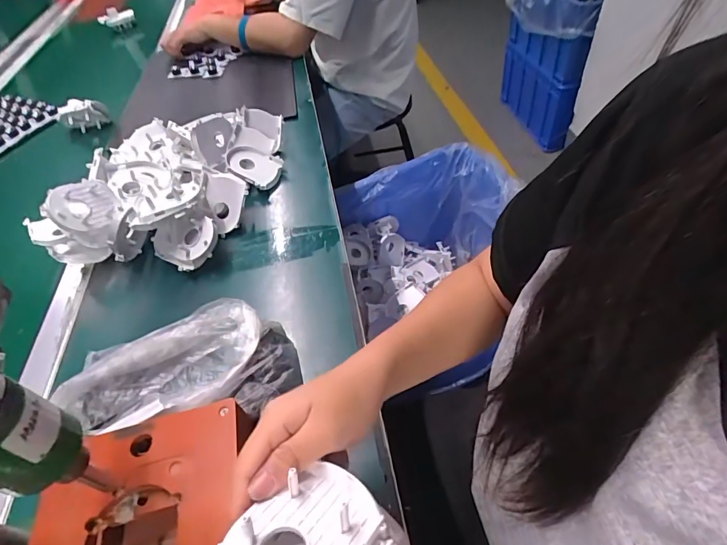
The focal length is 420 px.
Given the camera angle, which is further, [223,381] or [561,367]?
[223,381]

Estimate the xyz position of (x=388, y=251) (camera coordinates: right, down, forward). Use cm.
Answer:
(5.5, -4.5, 90.3)

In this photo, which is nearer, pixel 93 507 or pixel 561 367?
pixel 561 367

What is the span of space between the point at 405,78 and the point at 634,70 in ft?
2.081

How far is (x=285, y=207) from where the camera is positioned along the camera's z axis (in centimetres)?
60.2

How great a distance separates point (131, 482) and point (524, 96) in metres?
1.721

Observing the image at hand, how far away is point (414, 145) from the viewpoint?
1.488 m

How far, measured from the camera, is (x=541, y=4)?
129.8cm

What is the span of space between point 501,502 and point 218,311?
33.3 cm

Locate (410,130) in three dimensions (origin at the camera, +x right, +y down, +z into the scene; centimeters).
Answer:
(15.8, -47.7, 139.1)

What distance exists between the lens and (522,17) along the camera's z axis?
1.408 metres

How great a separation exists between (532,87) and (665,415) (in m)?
1.583

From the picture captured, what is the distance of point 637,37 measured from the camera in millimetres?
1106

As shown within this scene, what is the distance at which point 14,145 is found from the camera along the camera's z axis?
81.0cm

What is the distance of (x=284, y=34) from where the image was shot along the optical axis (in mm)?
895

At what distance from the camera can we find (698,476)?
199 mm

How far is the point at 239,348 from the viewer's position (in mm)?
423

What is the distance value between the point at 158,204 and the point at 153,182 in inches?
4.05

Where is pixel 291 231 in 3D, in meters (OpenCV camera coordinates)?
(-0.098, -0.057, 0.569)

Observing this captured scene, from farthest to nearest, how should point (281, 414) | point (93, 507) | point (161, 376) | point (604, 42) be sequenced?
point (604, 42) > point (161, 376) > point (93, 507) > point (281, 414)

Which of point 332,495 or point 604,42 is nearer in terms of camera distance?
point 332,495

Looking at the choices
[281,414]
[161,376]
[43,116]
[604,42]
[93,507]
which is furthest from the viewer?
[604,42]

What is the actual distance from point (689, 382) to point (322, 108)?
98.1 centimetres
